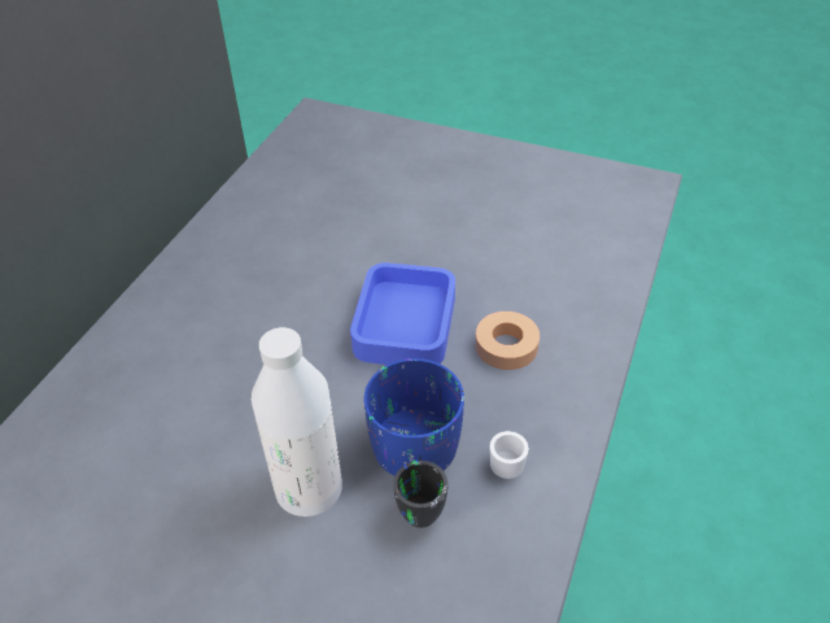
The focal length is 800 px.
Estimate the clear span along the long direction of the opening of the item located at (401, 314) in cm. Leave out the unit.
10.8

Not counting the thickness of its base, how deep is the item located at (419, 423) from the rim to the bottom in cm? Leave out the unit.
6.7

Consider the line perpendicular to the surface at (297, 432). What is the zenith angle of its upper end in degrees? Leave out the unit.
90

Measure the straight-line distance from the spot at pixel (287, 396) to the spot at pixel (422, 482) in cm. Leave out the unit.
16.5

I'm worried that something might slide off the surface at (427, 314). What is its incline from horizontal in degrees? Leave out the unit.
0

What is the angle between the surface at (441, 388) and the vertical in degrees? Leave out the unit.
2

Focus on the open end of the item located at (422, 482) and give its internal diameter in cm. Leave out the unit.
3.9

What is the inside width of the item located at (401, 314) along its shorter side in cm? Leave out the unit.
8.4

